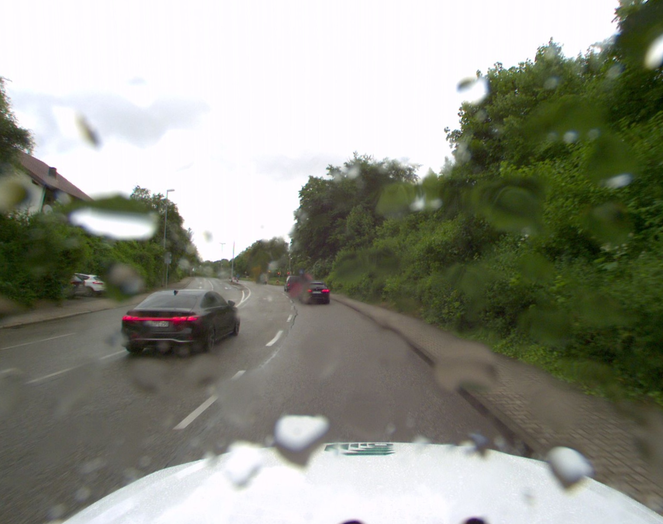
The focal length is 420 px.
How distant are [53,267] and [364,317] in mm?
15218

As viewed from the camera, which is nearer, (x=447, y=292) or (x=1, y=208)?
(x=447, y=292)

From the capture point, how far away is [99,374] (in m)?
7.74

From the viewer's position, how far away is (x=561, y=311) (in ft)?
20.6

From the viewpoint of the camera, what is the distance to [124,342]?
26.2 feet

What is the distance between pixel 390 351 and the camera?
30.4 feet

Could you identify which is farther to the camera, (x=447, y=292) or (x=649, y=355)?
(x=447, y=292)

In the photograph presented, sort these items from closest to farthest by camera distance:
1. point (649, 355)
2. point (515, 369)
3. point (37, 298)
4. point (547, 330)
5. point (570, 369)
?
1. point (649, 355)
2. point (570, 369)
3. point (515, 369)
4. point (547, 330)
5. point (37, 298)

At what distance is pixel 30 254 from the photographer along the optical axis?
63.1 ft

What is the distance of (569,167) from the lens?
26.5 ft

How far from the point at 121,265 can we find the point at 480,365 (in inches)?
1185

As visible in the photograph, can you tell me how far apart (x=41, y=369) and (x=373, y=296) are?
20.0 metres

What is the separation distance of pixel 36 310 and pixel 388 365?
18691mm

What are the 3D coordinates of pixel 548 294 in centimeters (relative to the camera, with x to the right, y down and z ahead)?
(369, 54, 687)

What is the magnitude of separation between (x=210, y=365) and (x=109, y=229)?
32.3 m

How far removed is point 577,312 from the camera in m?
6.04

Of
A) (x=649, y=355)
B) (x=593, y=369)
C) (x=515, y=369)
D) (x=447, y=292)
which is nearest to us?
(x=649, y=355)

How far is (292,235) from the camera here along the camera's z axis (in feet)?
207

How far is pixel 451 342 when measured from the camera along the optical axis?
9796 mm

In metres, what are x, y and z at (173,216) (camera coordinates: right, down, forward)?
(-16.82, -4.80, 46.68)

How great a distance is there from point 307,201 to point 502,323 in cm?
5361

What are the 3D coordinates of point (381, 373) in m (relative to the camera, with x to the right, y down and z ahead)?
(0.88, 1.90, 7.09)

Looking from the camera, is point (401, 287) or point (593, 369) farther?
point (401, 287)
